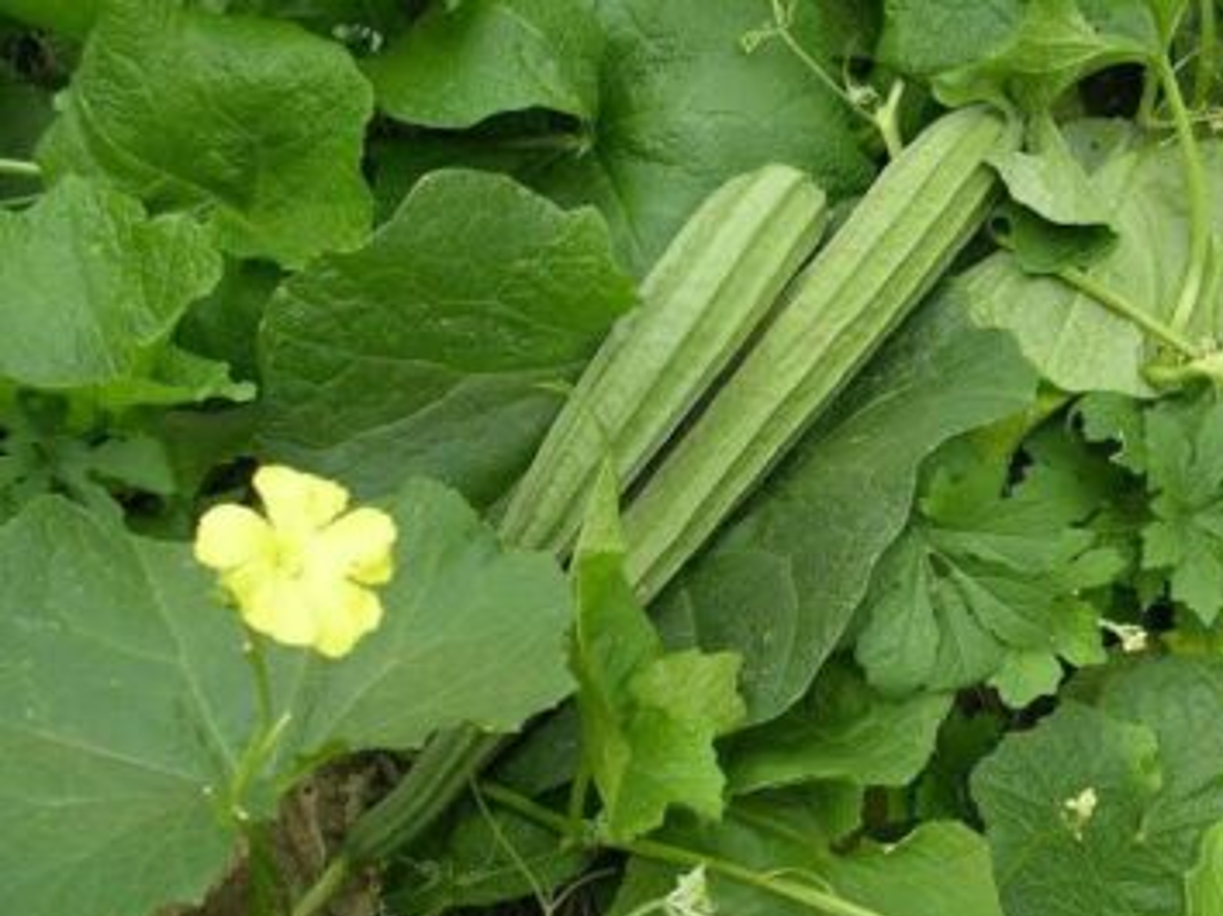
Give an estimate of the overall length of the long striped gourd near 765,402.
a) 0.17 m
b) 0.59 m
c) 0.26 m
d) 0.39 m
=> d
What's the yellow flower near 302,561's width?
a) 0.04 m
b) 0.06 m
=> b
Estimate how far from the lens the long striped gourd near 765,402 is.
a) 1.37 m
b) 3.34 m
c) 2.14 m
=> a
